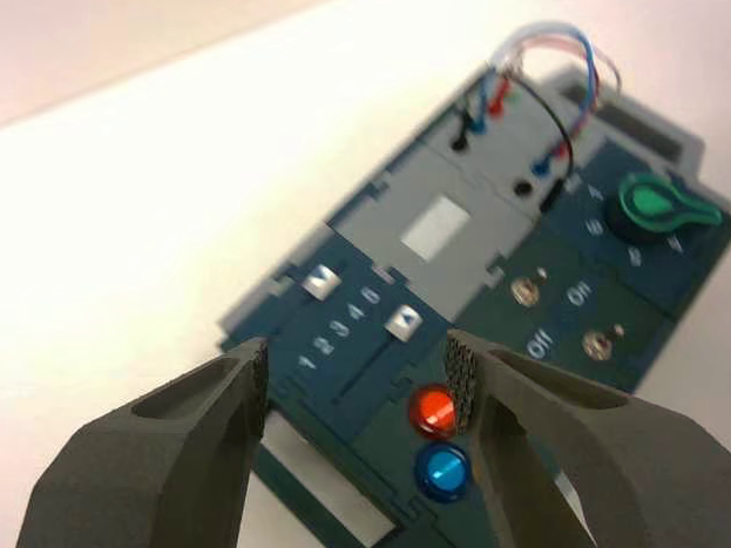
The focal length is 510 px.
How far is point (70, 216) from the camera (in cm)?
45.6
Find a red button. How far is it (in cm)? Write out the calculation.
Pixel: (433, 411)
Opposite edges: (433, 384), (433, 437)
Span in the image = 437 - 384 = 53 px
True span: about 3.0 cm
Distance from the camera = focal length * true span / span in the image = 510 * 3.0 / 53 = 28.9 cm
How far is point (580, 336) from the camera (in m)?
0.320
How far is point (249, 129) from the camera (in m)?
0.495
